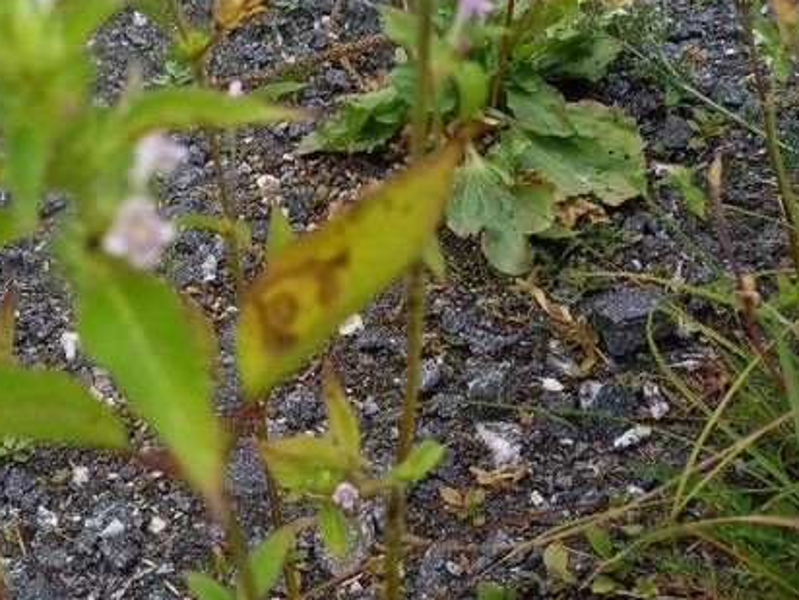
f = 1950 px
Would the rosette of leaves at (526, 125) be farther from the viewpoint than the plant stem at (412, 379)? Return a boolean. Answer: true
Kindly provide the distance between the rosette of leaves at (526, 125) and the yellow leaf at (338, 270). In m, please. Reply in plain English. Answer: Measured point to point, the rosette of leaves at (526, 125) and the yellow leaf at (338, 270) are 0.582 metres apart.
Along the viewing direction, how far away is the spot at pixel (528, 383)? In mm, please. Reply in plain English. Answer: The camera is separated from the spot at pixel (528, 383) by 870 millimetres.
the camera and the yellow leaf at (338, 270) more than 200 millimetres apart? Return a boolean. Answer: true
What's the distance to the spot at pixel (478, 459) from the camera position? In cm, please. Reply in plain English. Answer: Measured from the camera, the spot at pixel (478, 459) is 83.8 centimetres away.
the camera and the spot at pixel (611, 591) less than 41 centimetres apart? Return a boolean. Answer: false
